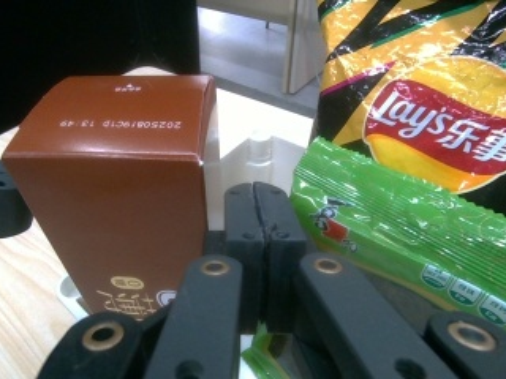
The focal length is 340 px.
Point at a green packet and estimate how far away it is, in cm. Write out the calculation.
Pixel: (410, 229)
Edges: (410, 286), (450, 195)
Apparent size = sqrt((450 - 410)**2 + (286 - 195)**2) = 99 px
Physical size ~ 3.8 cm
Depth = focal length * physical size / apparent size = 340 * 3.8 / 99 = 13.1 cm
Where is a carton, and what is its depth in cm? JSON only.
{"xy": [116, 207], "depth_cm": 9.7}
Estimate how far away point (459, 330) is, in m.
0.055
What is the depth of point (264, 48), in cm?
220.6
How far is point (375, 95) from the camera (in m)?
0.152
